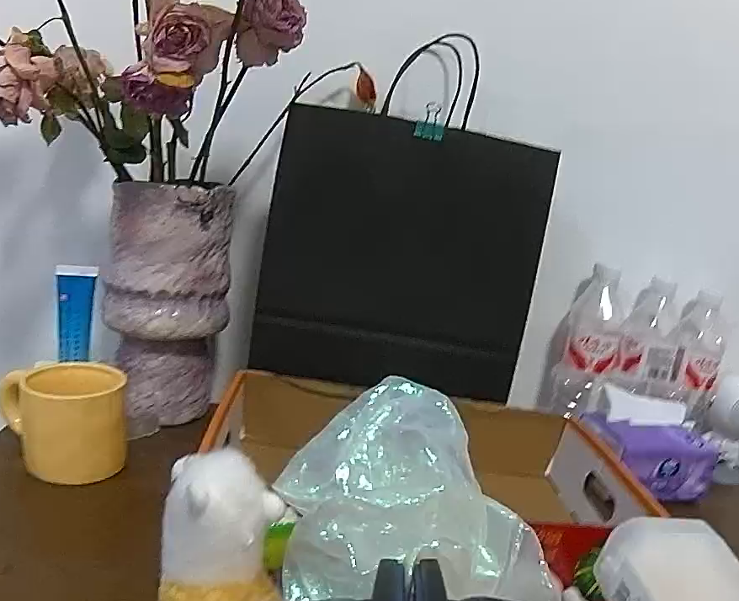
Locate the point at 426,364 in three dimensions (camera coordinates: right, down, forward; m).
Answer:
(0.054, 0.060, 0.595)

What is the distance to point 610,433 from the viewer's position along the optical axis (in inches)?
23.42

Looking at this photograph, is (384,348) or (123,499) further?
(384,348)

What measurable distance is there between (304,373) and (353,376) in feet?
0.15

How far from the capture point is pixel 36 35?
46.5 cm

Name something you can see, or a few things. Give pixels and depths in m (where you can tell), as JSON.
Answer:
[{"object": "yellow mug", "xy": [72, 420], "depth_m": 0.453}, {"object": "open cardboard box", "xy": [515, 458], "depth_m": 0.608}, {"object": "crinkly iridescent plastic bag", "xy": [391, 500]}, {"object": "black paper bag", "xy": [407, 265], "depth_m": 0.582}]

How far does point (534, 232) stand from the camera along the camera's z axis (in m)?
0.57

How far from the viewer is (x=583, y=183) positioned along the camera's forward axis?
2.276 feet

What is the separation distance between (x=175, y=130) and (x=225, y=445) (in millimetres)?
277

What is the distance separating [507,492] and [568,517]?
65 millimetres

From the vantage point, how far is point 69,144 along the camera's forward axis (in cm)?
66.6

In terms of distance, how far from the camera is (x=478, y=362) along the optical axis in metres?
0.59

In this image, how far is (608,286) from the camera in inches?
26.53

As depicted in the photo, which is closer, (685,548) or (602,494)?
(685,548)

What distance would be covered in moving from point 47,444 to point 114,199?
24.3 centimetres

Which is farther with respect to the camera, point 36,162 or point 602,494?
point 36,162

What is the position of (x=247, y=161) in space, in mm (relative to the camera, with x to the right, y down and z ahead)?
(-132, -155, 670)

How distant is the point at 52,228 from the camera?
2.237ft
